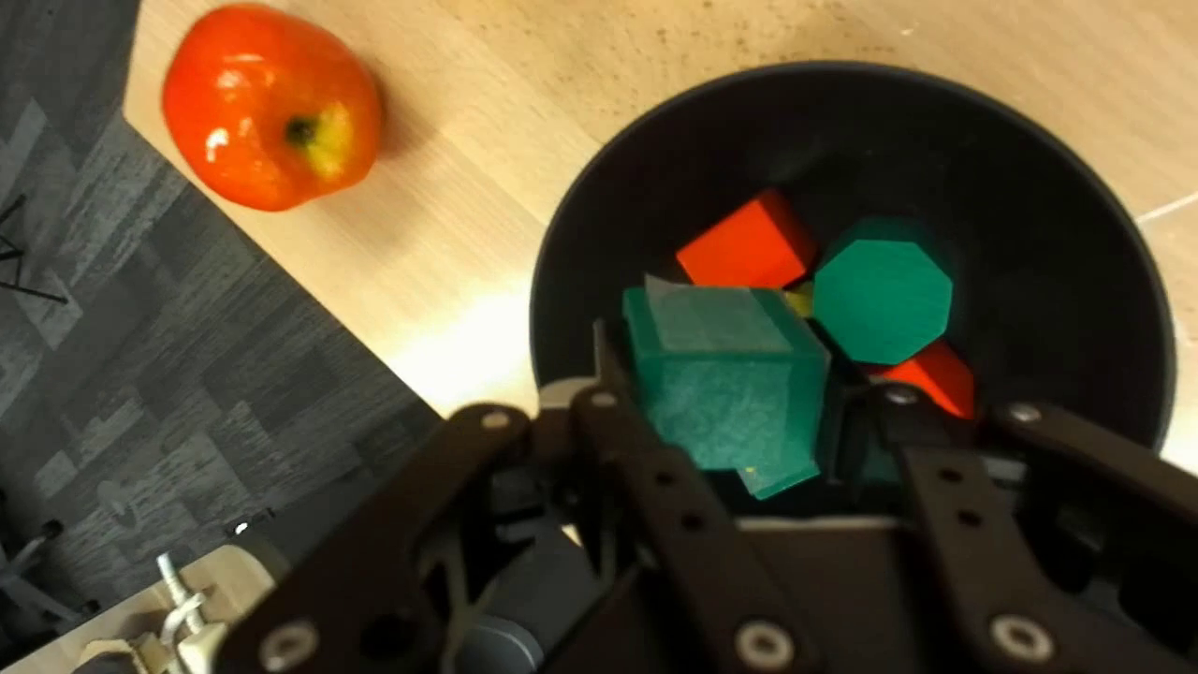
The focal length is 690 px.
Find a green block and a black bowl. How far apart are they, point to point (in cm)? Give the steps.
Green block: at (883, 282), depth ≈ 19.8 cm
Black bowl: at (875, 141), depth ≈ 20.9 cm
Difference across the image ≈ 4.4 cm
Depth difference = 20.9 − 19.8 = 1.1 cm
Distance = √(difference across the image² + depth difference²) = √(4.4² + 1.1²) = 4.5 cm
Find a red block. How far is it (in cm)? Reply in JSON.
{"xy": [754, 251], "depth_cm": 21.5}
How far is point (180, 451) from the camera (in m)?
2.176
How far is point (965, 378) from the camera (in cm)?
22.5
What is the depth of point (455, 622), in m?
0.092
